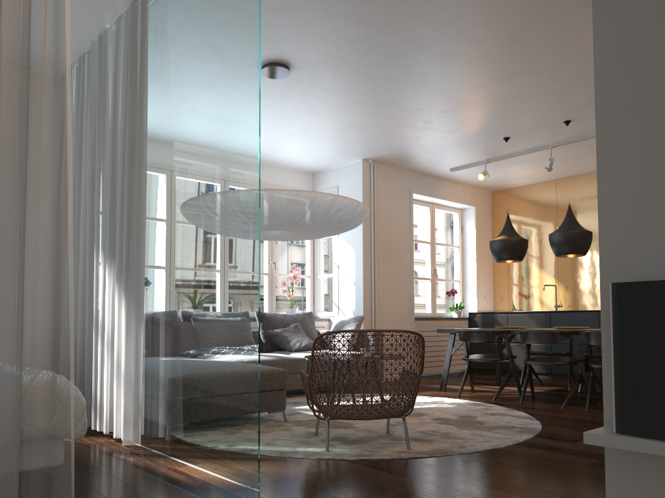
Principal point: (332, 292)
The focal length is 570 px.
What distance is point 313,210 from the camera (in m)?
3.97

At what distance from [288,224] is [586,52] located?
103 inches

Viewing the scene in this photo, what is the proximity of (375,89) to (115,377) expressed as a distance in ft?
10.6

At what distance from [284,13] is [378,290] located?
403 cm

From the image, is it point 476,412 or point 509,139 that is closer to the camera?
point 476,412

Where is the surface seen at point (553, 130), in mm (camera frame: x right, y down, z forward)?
(2351, -1726, 6105)

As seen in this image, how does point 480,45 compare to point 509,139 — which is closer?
point 480,45

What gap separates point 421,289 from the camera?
5271 centimetres

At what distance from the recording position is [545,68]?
15.1 feet

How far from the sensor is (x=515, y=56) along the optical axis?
440cm

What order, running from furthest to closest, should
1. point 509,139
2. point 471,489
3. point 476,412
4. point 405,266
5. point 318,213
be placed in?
point 405,266 > point 509,139 > point 476,412 > point 318,213 > point 471,489

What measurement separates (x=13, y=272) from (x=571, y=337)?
14.7 feet

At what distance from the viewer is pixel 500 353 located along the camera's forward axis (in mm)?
6852

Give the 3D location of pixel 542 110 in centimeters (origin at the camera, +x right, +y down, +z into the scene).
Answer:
(203, -175, 554)

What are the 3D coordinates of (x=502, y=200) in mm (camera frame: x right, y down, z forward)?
(2637, -1426, 8883)

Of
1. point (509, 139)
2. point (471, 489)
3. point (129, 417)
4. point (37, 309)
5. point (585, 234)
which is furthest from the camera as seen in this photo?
point (509, 139)

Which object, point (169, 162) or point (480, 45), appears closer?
point (169, 162)

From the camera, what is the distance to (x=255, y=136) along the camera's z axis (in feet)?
8.81

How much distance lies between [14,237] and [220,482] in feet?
4.76

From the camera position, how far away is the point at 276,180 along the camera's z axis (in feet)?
24.4

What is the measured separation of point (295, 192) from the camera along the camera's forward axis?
3835 mm

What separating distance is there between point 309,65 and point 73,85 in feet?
6.11

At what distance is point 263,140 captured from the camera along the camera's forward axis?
641 cm
